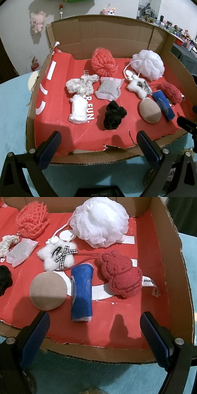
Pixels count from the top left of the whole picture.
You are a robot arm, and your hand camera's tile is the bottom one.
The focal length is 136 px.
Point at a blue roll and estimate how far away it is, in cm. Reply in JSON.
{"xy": [81, 290], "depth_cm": 15.9}
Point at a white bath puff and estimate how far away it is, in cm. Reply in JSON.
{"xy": [101, 221], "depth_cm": 17.7}
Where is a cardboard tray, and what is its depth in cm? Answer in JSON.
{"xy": [176, 259], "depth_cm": 12.4}
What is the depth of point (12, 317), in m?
0.153
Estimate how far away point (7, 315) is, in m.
0.154
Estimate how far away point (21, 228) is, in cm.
21.5
